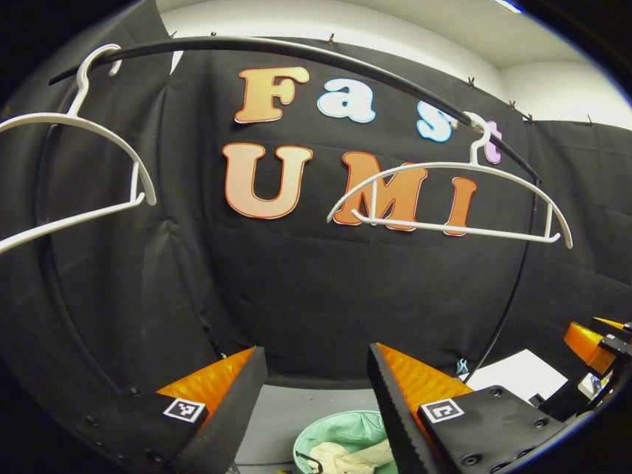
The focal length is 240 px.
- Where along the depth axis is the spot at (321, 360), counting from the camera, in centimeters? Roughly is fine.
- Approximately 104 cm.
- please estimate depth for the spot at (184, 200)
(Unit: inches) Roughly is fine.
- Depth: 33 in.
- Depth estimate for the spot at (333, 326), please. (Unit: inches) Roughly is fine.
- 39 in or so.
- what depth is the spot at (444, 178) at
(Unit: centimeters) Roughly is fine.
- Roughly 84 cm from the viewpoint.
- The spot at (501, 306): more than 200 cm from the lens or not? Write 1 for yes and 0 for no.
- 0
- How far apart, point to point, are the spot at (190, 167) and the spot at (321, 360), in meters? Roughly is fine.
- It's about 1.16 m.
